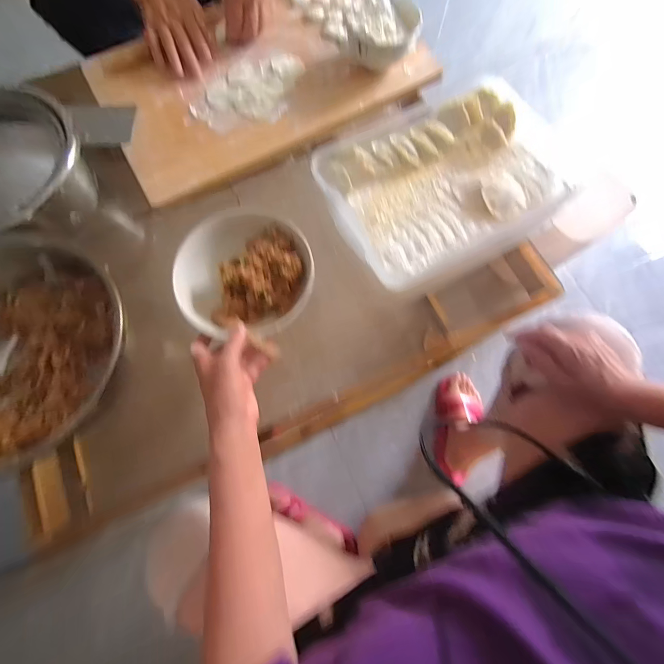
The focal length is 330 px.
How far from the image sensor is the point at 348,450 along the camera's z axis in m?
0.828

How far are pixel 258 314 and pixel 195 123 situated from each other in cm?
38.1

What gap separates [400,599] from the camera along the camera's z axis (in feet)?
0.897

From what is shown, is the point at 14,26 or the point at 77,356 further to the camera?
the point at 14,26

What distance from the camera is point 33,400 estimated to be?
43.9 cm

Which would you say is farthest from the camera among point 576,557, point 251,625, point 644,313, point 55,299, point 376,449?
point 644,313

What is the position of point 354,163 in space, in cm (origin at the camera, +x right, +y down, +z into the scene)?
(3.1, -22.6, 44.1)

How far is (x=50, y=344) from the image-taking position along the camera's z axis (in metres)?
0.437

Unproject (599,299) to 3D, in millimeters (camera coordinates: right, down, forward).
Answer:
(793, -97, 969)

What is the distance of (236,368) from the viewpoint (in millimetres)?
356

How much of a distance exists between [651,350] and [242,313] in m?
1.208

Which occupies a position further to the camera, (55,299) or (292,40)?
(292,40)

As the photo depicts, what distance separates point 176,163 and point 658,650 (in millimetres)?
713

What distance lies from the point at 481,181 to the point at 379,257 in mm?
177

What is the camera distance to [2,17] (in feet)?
4.927

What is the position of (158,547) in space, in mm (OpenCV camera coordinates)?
(-201, 249, 378)

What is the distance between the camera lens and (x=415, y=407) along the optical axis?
85.0cm

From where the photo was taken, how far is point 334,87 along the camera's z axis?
58.6 cm

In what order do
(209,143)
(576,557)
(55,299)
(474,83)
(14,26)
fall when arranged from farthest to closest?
(14,26) > (474,83) > (209,143) > (55,299) > (576,557)

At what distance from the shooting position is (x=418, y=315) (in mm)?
873

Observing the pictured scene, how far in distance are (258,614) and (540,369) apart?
0.394 metres

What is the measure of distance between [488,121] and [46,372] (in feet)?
2.280

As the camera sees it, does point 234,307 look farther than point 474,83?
No
